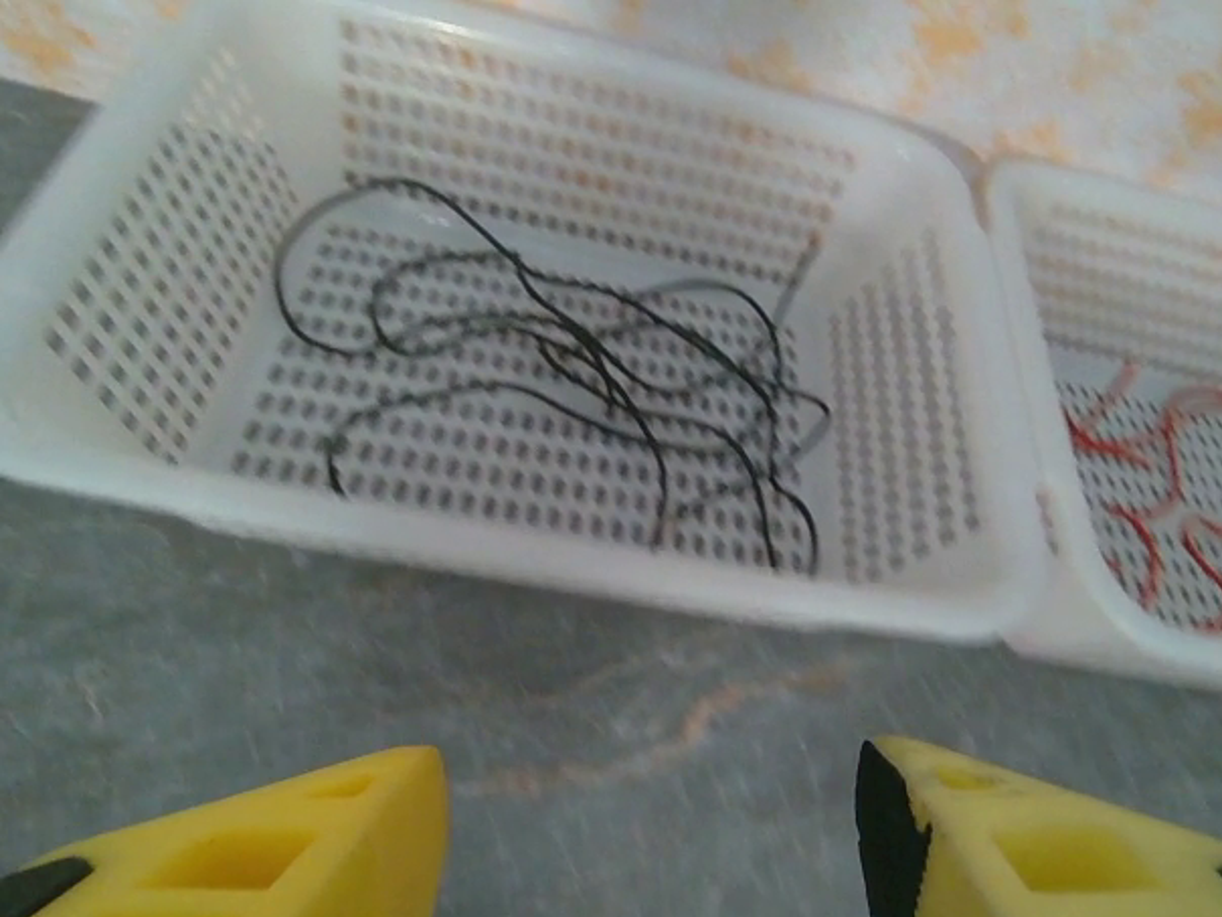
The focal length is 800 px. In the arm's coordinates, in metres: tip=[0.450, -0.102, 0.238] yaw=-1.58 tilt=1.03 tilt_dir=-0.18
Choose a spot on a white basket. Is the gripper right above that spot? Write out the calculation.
White basket: at (158, 389)
Where the gripper would land: (477, 913)
Offset right in the picture ≈ -0.141 m
Offset up in the picture ≈ 0.168 m
Picture right, in the arm's axes = (cos(yaw), sin(yaw)) = (cos(-1.58), sin(-1.58)) = (-0.009, -1.000)
Picture up, in the arm's axes = (-sin(yaw), cos(yaw)) = (1.000, -0.009)
Move = offset right × picture right + offset up × picture up = -0.141 × (-0.009, -1.000) + 0.168 × (1.000, -0.009) = (0.169, 0.139) m
Target = tip + move = (0.450, -0.102) + (0.169, 0.139) = (0.619, 0.037) m
Length of the move = √(0.169² + 0.139²) = 0.219 m
Lined up (within 0.02 m)? 0.219 ≥ 0.02, so no
